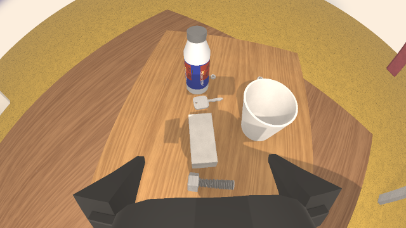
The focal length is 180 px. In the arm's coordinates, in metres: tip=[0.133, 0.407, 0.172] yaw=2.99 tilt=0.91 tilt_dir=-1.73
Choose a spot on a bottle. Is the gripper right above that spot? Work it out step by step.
Bottle: pixel (196, 60)
Spot straight below the gripper: (203, 187)
Error right in the picture ≈ -0.009 m
Error up in the picture ≈ 0.176 m
Picture right, in the arm's axes = (cos(yaw), sin(yaw)) = (cos(2.99), sin(2.99)) = (-0.989, 0.151)
Picture up, in the arm's axes = (-sin(yaw), cos(yaw)) = (-0.151, -0.989)
Move = error right · picture right + error up · picture up = -0.009 · (-0.989, 0.151) + 0.176 · (-0.151, -0.989) = (-0.018, -0.175) m
Target = tip + move = (0.133, 0.407) + (-0.018, -0.175) = (0.115, 0.232) m
Length of the move = √((-0.018)² + (-0.175)²) = 0.176 m
Lined up (within 0.02 m)? 0.176 ≥ 0.02, so no
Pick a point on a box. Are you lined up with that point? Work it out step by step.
Box: pixel (203, 141)
Spot straight below the gripper: (203, 187)
Error right in the picture ≈ -0.001 m
Error up in the picture ≈ 0.067 m
Picture right, in the arm's axes = (cos(yaw), sin(yaw)) = (cos(2.99), sin(2.99)) = (-0.989, 0.151)
Picture up, in the arm's axes = (-sin(yaw), cos(yaw)) = (-0.151, -0.989)
Move = error right · picture right + error up · picture up = -0.001 · (-0.989, 0.151) + 0.067 · (-0.151, -0.989) = (-0.009, -0.066) m
Target = tip + move = (0.133, 0.407) + (-0.009, -0.066) = (0.124, 0.341) m
Length of the move = √((-0.009)² + (-0.066)²) = 0.067 m
Lined up (within 0.02 m)? 0.067 ≥ 0.02, so no
